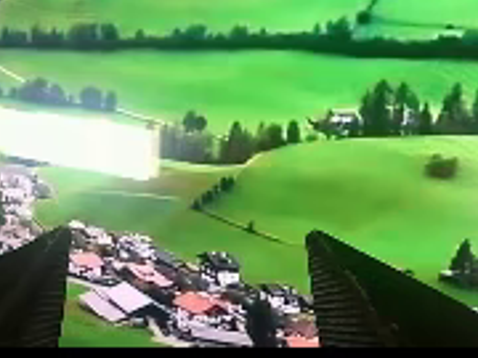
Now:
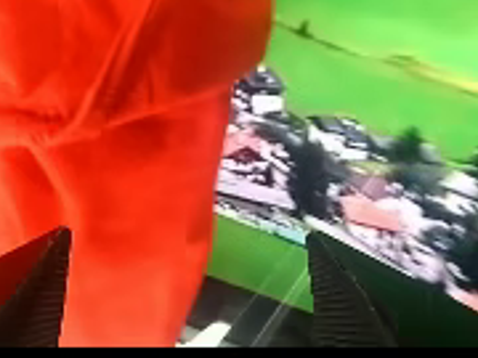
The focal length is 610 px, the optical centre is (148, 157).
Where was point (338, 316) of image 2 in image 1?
on the gripper
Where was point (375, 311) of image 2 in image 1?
on the gripper
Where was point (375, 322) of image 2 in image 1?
on the gripper
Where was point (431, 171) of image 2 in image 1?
hidden
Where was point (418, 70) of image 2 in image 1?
hidden
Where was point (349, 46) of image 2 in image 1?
[281, 237]
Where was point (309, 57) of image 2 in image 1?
[255, 244]
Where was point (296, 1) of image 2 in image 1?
[243, 208]
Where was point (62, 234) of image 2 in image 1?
on the gripper
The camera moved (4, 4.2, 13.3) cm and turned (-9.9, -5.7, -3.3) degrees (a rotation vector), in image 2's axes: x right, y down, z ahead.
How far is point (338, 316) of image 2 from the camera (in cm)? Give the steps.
Same point in image 1: it moves with the camera, so can't triangulate
Depth by eye ≈ 14.3 cm
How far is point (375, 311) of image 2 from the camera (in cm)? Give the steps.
Same point in image 1: it moves with the camera, so can't triangulate
Depth by eye ≈ 12.3 cm
